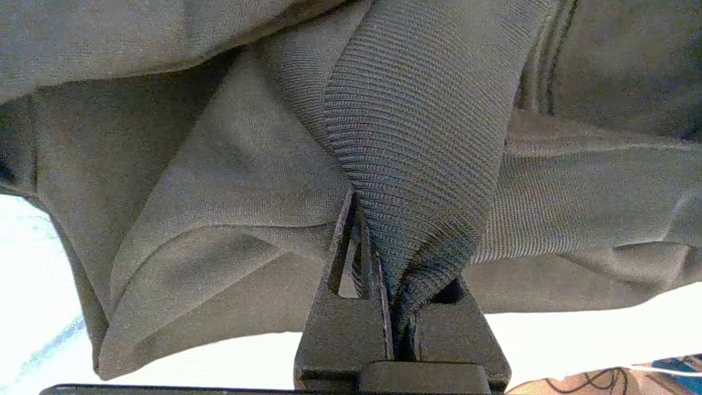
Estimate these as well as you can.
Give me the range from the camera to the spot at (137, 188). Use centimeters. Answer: 16.5 cm
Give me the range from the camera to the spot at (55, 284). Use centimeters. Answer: 18.9 cm
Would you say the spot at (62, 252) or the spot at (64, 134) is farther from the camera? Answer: the spot at (62, 252)
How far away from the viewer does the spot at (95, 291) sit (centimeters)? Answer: 16.9 cm
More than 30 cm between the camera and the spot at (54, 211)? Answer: no
